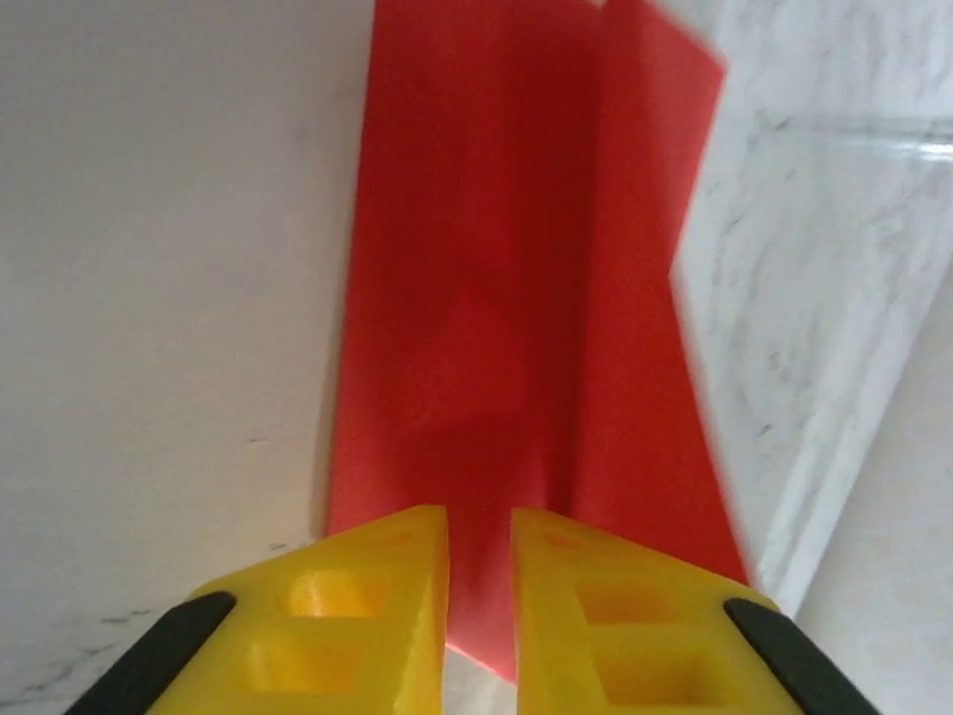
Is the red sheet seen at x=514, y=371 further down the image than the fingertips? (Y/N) N.
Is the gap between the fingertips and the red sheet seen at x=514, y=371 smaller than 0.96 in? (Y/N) N.
